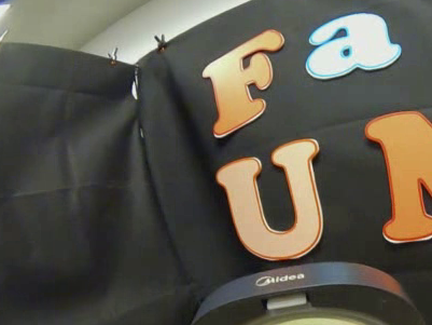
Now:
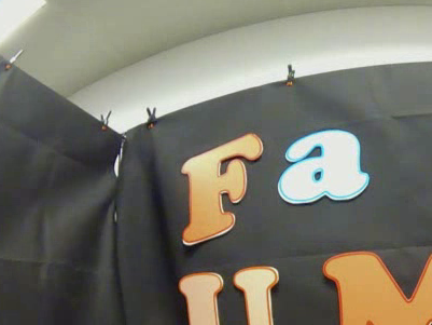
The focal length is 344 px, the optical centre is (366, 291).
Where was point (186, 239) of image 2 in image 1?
[217, 132]
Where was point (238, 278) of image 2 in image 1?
[276, 155]
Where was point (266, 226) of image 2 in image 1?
[299, 103]
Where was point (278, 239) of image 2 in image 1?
[313, 112]
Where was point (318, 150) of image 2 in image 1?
[342, 32]
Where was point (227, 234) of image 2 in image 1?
[259, 118]
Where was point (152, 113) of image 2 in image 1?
[161, 39]
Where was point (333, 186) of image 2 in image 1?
[364, 58]
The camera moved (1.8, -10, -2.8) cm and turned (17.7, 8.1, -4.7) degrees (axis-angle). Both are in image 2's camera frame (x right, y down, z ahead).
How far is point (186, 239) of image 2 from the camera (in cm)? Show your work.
Same point in image 1: (217, 132)
Lens distortion: too large to triangulate
Depth by eye ≈ 86.9 cm
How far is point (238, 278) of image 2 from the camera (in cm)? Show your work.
Same point in image 1: (276, 155)
Lens distortion: too large to triangulate
Depth by eye ≈ 80.6 cm
